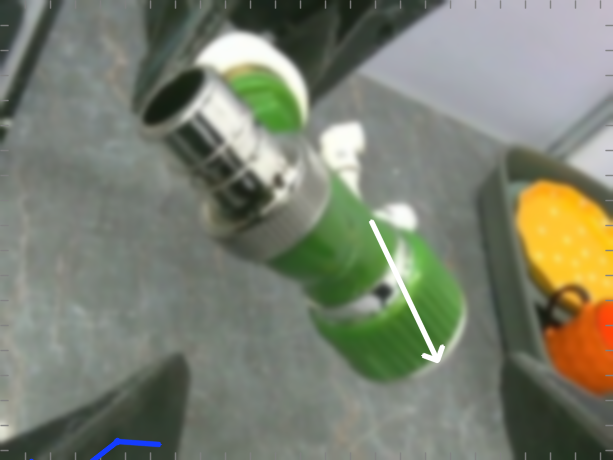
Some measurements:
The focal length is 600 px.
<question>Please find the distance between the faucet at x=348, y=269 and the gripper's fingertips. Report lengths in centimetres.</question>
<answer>roughly 3.4 cm</answer>
